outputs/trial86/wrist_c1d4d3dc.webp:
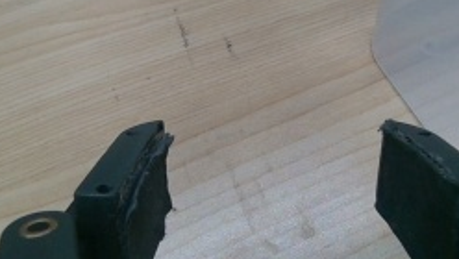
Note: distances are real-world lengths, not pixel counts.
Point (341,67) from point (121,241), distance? They're about 15.1 cm apart.
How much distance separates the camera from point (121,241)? 7.2 cm or so.
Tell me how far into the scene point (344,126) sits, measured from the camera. It's about 18.0 cm away.
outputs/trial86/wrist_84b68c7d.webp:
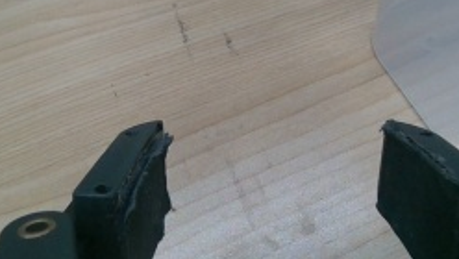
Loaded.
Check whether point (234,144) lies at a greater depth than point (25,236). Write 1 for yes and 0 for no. 1
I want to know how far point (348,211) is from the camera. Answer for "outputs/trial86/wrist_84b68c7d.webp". About 16.2 cm.
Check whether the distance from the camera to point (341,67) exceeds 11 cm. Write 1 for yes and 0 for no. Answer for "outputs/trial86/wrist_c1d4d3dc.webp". 1
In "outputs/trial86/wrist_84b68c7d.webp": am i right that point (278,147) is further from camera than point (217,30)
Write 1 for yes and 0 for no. 0
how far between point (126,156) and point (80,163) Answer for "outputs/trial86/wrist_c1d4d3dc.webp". Somewhere around 11.8 cm.
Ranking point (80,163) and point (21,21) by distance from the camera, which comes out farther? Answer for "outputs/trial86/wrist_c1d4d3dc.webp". Probably point (21,21).
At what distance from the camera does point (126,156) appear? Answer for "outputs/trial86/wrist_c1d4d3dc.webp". Maybe 8.5 cm.
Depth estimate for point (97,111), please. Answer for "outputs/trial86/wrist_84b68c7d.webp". Around 20.0 cm.
